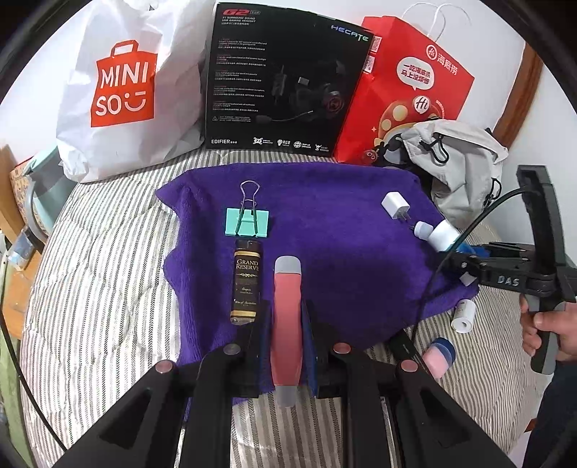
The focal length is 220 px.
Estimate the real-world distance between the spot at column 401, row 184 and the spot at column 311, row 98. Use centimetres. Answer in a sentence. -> That's roughly 19.3 centimeters.
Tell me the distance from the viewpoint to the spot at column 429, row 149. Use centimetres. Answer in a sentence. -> I'd say 25.5 centimeters.
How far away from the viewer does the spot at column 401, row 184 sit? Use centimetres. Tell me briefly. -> Approximately 30.9 centimeters.
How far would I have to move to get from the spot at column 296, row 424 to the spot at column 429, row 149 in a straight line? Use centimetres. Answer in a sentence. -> My estimate is 37.3 centimeters.
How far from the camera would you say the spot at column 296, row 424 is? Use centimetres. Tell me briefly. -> Roughly 13.0 centimeters.
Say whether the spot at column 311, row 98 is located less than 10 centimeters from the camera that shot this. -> No
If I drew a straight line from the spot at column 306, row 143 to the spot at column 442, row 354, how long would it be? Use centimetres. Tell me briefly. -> Best guess: 34.5 centimeters.
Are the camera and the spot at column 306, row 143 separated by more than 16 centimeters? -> Yes
